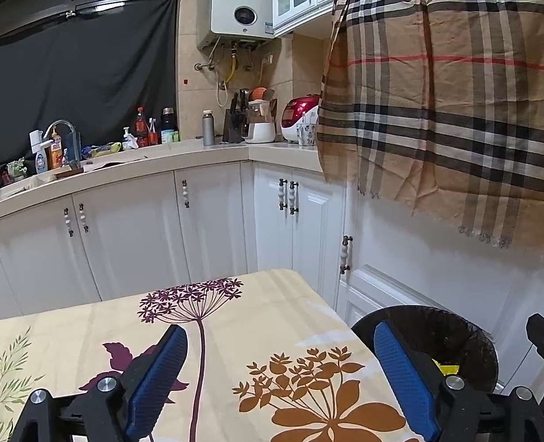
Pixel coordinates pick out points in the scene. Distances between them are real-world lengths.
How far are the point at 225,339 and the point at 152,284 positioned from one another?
961 mm

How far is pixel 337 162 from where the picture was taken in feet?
2.144

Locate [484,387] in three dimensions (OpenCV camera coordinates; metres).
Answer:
(0.331, 0.243, 0.263)

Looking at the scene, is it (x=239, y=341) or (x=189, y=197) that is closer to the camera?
(x=239, y=341)

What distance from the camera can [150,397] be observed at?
6.9 cm

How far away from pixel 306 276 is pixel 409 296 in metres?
0.457

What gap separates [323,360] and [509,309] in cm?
41.1

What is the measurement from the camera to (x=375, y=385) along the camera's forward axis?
227 millimetres

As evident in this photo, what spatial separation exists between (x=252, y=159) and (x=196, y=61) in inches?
33.91

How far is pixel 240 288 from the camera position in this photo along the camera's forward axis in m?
0.417

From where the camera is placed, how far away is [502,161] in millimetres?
314

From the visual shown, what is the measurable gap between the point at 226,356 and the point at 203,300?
0.120 metres

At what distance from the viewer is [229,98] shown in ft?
5.179

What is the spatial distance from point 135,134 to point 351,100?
132.6 cm

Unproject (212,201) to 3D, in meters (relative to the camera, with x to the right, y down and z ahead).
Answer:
(-0.258, -0.088, 1.170)

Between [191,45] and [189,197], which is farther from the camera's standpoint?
[191,45]

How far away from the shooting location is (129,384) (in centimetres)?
6.7

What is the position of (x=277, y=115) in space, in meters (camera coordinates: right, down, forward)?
(0.028, -0.623, 1.519)

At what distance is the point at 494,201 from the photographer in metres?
0.340

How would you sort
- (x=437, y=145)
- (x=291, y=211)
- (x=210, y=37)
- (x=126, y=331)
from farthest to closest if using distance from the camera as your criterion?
1. (x=210, y=37)
2. (x=291, y=211)
3. (x=437, y=145)
4. (x=126, y=331)

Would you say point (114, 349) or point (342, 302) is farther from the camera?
point (342, 302)

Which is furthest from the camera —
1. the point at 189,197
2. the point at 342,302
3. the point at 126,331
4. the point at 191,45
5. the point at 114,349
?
the point at 191,45

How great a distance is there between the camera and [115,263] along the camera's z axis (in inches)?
39.74
